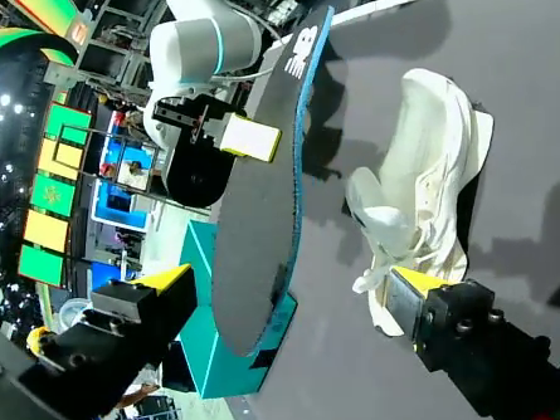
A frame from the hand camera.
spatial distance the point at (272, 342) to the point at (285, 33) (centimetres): 304
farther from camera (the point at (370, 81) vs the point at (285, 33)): point at (285, 33)
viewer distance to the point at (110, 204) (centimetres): 560
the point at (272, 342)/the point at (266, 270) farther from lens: point at (272, 342)
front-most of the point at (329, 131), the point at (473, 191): point at (473, 191)
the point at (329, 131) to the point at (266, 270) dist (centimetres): 40
